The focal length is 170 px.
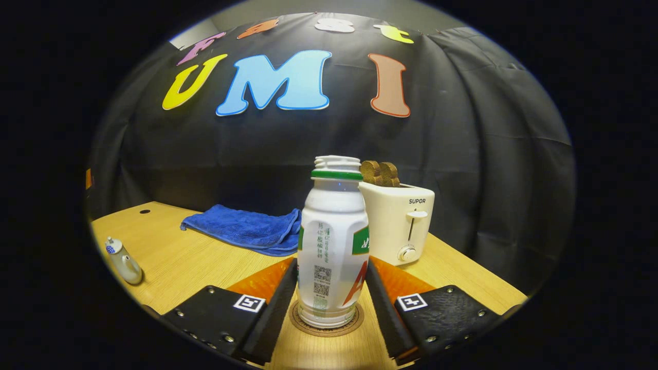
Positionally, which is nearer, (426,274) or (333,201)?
(333,201)

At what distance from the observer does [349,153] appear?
43.5cm

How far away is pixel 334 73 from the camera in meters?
0.379

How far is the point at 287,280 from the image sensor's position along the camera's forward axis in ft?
0.320

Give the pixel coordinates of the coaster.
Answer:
(327,332)

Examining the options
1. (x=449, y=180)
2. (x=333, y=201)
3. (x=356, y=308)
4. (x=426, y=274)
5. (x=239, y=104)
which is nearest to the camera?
(x=333, y=201)

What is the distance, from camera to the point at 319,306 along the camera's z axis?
104 millimetres

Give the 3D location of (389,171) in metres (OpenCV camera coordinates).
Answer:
(0.117, -0.039, 0.305)

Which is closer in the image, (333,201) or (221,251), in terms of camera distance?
(333,201)

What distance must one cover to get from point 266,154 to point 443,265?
52.5 centimetres

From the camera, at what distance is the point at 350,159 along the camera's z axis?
0.349ft

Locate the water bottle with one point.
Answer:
[333, 246]

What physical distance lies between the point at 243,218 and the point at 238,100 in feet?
1.294

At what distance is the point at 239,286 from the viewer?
3.06 inches

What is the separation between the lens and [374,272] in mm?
106

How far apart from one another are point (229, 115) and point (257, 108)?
3.79 inches

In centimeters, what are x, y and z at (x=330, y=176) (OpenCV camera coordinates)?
(0.0, -0.9, 10.2)

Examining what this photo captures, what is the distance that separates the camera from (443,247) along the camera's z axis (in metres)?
0.316

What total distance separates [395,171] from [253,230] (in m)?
0.336
